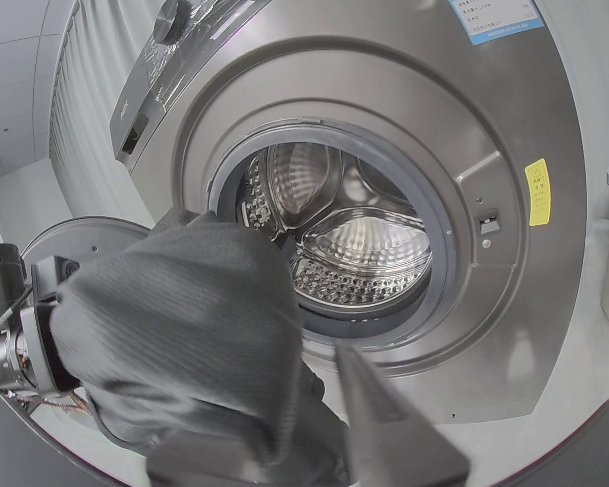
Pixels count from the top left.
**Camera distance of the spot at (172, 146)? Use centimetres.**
~26.5 centimetres

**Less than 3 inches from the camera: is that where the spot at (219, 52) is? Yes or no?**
no

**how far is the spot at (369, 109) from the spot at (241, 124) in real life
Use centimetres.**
~13.9 centimetres

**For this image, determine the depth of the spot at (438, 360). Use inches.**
~10.3 inches

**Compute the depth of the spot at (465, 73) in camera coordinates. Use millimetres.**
~110 millimetres

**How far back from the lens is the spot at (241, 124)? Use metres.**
~0.220 metres

